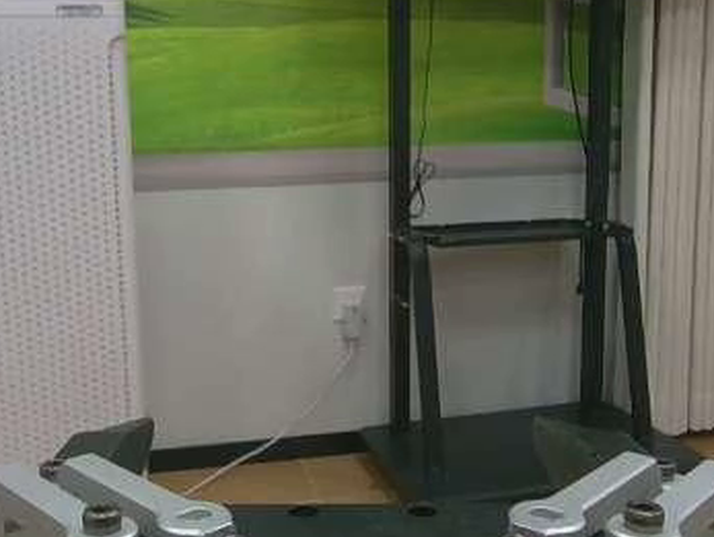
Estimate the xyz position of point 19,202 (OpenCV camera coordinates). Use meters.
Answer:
(-0.547, -0.106, 1.279)

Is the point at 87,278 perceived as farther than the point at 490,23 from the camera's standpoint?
No

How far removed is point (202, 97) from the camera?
1.836m

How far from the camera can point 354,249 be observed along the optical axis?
6.538 ft

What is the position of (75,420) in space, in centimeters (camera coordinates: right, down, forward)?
(-48.2, 26.1, 136.2)

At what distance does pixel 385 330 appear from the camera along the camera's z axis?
2045 millimetres

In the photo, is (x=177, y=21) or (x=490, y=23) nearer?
(x=177, y=21)

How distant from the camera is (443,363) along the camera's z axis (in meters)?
2.107

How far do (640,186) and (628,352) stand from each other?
0.414m

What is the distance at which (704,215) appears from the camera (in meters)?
2.065

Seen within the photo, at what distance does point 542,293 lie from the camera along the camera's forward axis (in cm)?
214.9

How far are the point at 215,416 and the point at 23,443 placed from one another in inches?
26.20

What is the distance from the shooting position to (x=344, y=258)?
1989 millimetres

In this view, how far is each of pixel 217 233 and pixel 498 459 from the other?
825mm

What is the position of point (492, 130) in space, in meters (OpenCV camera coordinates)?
(0.335, -0.343, 2.035)

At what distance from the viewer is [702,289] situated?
2098 millimetres

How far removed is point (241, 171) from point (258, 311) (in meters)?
0.339

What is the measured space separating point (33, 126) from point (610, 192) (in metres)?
1.463

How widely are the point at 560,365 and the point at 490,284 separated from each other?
12.13 inches

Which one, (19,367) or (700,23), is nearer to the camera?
(19,367)

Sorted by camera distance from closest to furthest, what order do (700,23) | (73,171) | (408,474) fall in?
(73,171) → (408,474) → (700,23)

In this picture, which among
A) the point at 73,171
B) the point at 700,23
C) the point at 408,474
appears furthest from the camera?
the point at 700,23

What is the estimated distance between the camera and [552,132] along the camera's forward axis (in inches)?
81.79
